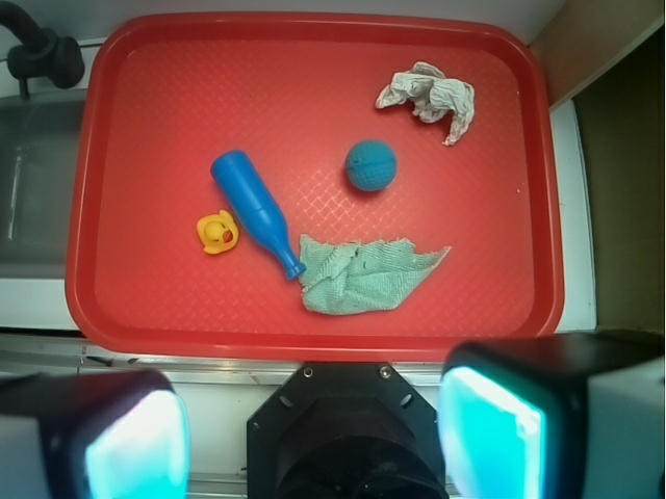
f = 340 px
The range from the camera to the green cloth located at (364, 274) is 11.0 inches.
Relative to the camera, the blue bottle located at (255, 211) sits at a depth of 10.6 inches.
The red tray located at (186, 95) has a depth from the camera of 11.9 inches.
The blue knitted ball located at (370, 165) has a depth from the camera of 10.6 inches.
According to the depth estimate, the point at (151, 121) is 11.8 inches from the camera.
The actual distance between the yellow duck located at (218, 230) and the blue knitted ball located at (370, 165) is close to 5.3 inches.
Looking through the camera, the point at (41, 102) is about 12.0 inches away.
